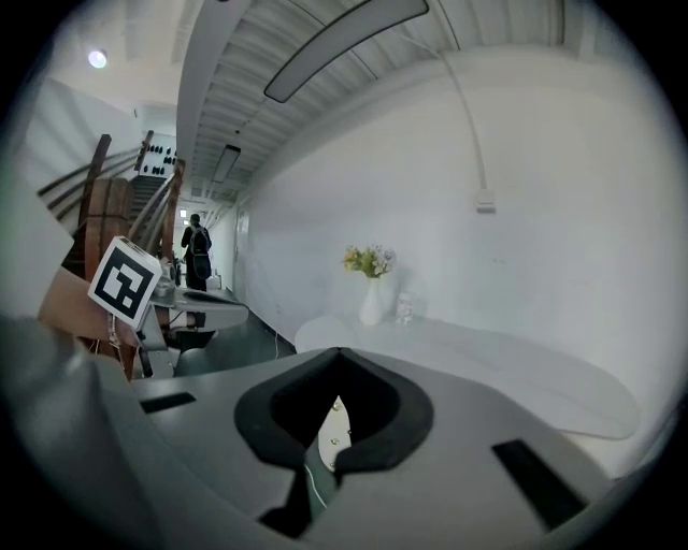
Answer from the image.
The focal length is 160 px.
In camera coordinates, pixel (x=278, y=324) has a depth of 1.8 m.
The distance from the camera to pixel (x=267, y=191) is 2.1 m.
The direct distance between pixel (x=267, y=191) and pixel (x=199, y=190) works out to 2.7 m.
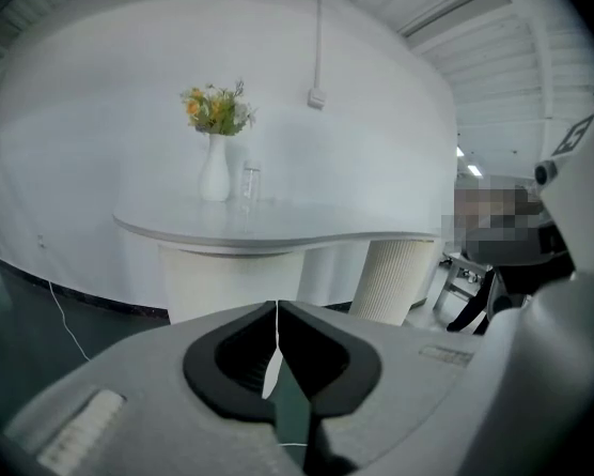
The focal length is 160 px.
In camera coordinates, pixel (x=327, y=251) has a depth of 1.0 m.
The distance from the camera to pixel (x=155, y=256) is 0.6 m.
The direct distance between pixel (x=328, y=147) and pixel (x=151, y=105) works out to 0.9 m.
